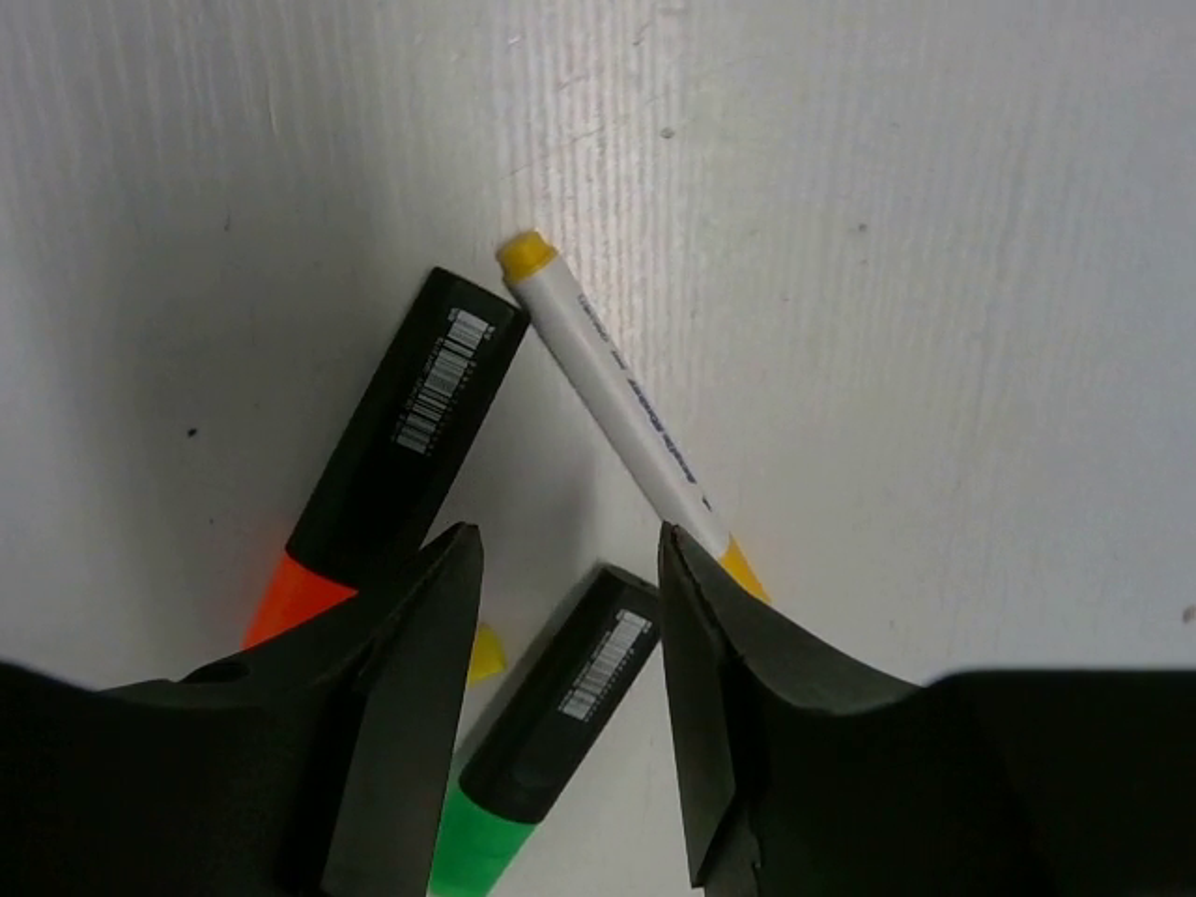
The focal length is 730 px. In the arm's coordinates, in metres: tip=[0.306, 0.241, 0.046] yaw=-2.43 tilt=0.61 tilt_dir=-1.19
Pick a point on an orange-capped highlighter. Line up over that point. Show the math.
Orange-capped highlighter: at (384, 484)
Going straight down, the gripper lands at: (541, 482)
Offset right in the image ≈ -0.037 m
Offset up in the image ≈ 0.007 m
Image right, in the arm's axes = (cos(yaw), sin(yaw)) = (cos(-2.43), sin(-2.43)) = (-0.757, -0.653)
Image up, in the arm's axes = (-sin(yaw), cos(yaw)) = (0.653, -0.757)
Move = offset right · image right + offset up · image up = -0.037 · (-0.757, -0.653) + 0.007 · (0.653, -0.757) = (0.033, 0.019) m
Target = tip + move = (0.306, 0.241) + (0.033, 0.019) = (0.339, 0.260) m
Length of the move = √(0.033² + 0.019²) = 0.038 m
Lined up before the move (within 0.02 m)? 0.038 ≥ 0.02, so no
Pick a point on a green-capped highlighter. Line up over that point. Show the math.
Green-capped highlighter: at (516, 774)
Going straight down, the gripper lands at: (541, 482)
Offset right in the image ≈ -0.010 m
Offset up in the image ≈ -0.077 m
Image right, in the arm's axes = (cos(yaw), sin(yaw)) = (cos(-2.43), sin(-2.43)) = (-0.757, -0.653)
Image up, in the arm's axes = (-sin(yaw), cos(yaw)) = (0.653, -0.757)
Move = offset right · image right + offset up · image up = -0.010 · (-0.757, -0.653) + (-0.077) · (0.653, -0.757) = (-0.043, 0.065) m
Target = tip + move = (0.306, 0.241) + (-0.043, 0.065) = (0.263, 0.306) m
Length of the move = √((-0.043)² + 0.065²) = 0.078 m
Lined up before the move (within 0.02 m)? 0.078 ≥ 0.02, so no
